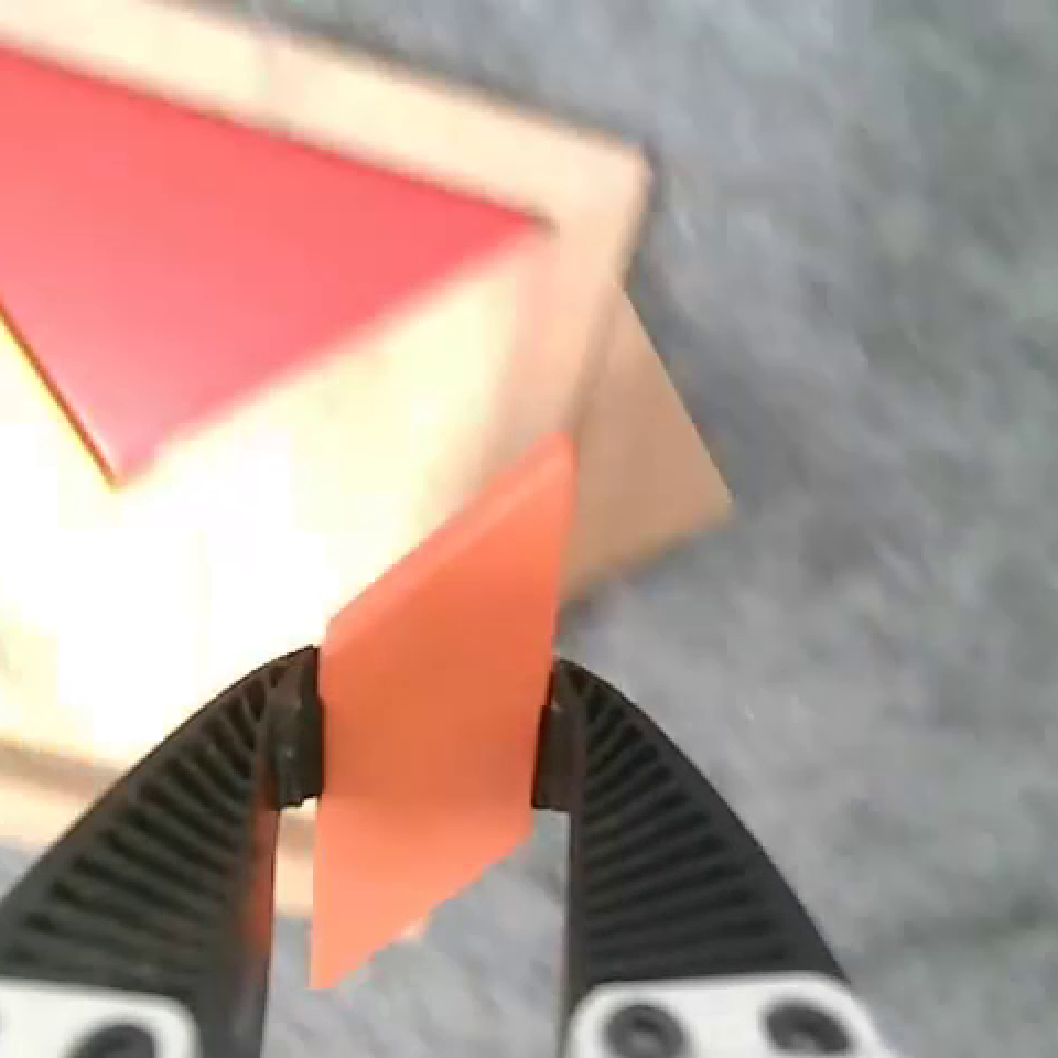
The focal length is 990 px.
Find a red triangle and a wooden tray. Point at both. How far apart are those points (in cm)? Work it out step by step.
Red triangle: pixel (157, 252), depth ≈ 13.5 cm
Wooden tray: pixel (591, 243), depth ≈ 13.4 cm
Difference across the image ≈ 5.9 cm
Depth difference = 13.5 − 13.4 = 0.1 cm
Distance = √(difference across the image² + depth difference²) = √(5.9² + 0.1²) = 5.9 cm
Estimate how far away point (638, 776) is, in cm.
10.6
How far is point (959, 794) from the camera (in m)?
0.166
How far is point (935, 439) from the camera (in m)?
0.151
